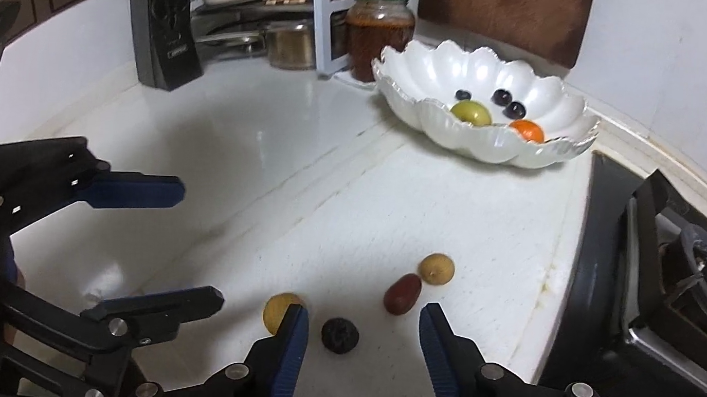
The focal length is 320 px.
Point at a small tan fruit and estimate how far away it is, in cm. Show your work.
Pixel: (437, 268)
Opposite edges: (422, 280), (452, 259)
Size in pixels = √((452 − 422)² + (280 − 259)²) = 37 px
Real size ≈ 2.4 cm
Depth = focal length × real size / size in pixels = 320 × 2.4 / 37 = 20.8 cm
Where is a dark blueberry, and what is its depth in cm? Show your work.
Pixel: (340, 335)
Opposite edges: (325, 322), (353, 349)
Size in pixels = √((353 − 325)² + (349 − 322)²) = 39 px
Real size ≈ 2.2 cm
Depth = focal length × real size / size in pixels = 320 × 2.2 / 39 = 18.1 cm
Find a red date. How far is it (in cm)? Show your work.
Pixel: (403, 294)
Opposite edges: (387, 311), (420, 278)
Size in pixels = √((420 − 387)² + (311 − 278)²) = 47 px
Real size ≈ 3.0 cm
Depth = focal length × real size / size in pixels = 320 × 3.0 / 47 = 20.4 cm
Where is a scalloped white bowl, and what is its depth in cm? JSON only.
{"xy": [555, 153], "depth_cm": 25.0}
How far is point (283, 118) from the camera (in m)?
0.373
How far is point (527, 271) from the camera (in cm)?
22.2
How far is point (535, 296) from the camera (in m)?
0.207
